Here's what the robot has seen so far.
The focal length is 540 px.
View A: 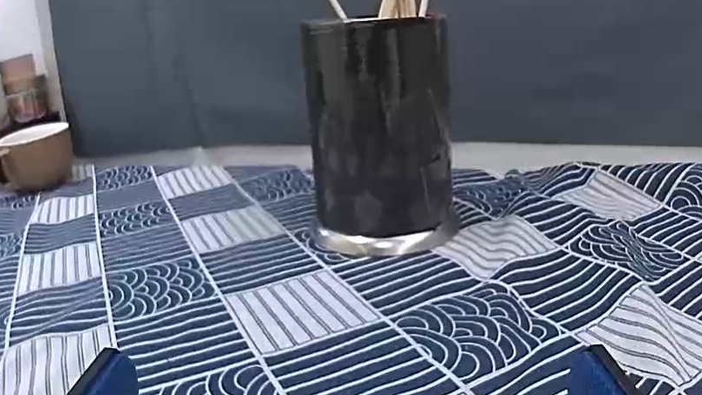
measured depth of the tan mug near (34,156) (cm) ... 56.6
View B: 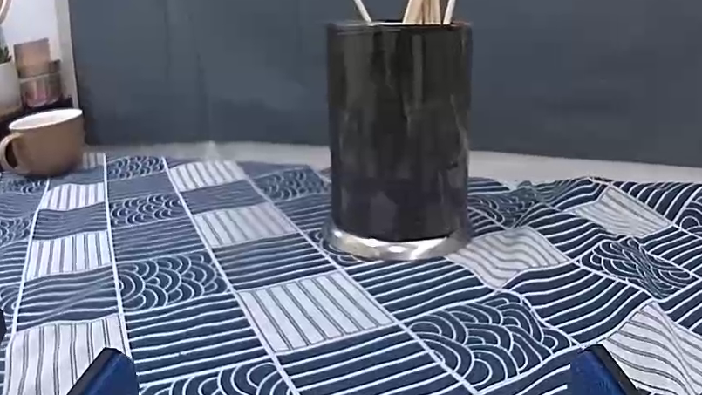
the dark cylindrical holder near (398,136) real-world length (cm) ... 16.3
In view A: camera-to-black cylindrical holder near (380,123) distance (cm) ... 35.7
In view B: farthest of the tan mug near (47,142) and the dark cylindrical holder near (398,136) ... tan mug
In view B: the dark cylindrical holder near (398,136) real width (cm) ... 9.9
